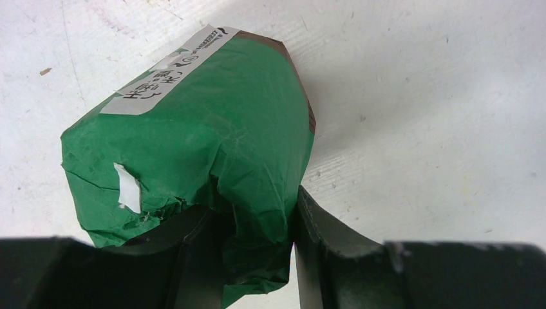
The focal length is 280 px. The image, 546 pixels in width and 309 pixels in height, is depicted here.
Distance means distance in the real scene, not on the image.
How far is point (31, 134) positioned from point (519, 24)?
1.351 ft

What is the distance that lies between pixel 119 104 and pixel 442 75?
219 mm

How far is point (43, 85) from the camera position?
243 mm

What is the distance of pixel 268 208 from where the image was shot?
0.105m

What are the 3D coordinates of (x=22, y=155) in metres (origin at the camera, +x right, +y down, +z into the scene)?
(-0.240, -0.002, 0.265)

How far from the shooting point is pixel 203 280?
0.087 meters

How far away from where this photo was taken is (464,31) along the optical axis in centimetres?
20.0

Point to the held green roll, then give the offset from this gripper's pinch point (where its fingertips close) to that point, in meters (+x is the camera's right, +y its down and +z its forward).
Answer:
(212, 122), offset (-0.015, -0.029, -0.052)

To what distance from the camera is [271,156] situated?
108mm

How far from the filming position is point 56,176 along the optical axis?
267 millimetres

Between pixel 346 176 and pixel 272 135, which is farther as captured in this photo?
pixel 346 176

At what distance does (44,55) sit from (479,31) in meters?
0.348

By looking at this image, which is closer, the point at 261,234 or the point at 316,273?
the point at 316,273

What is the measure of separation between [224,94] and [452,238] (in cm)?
24.2

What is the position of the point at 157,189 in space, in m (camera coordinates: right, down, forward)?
(-0.043, 0.012, 0.105)

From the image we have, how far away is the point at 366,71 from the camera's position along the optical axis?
0.703 ft

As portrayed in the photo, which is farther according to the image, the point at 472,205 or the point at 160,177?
the point at 472,205

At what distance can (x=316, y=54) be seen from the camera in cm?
21.5
